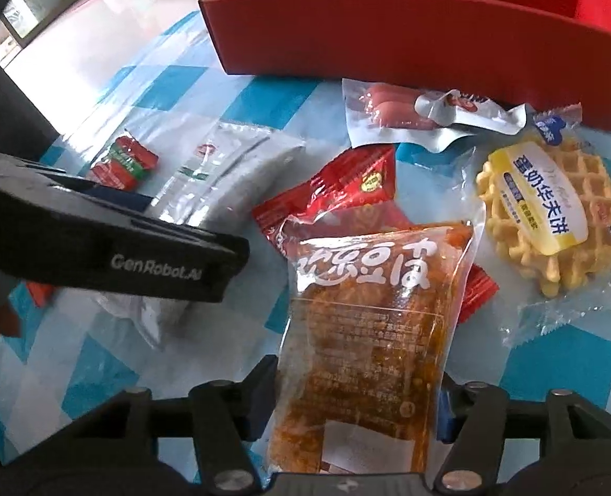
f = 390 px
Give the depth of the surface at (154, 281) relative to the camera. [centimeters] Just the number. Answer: 11.5
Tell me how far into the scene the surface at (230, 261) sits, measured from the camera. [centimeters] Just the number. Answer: 13.7
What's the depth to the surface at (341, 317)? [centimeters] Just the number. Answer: 12.8
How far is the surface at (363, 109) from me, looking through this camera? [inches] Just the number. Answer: 8.3
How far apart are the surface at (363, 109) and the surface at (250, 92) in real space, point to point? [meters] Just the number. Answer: 0.102
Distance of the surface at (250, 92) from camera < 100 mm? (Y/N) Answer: N
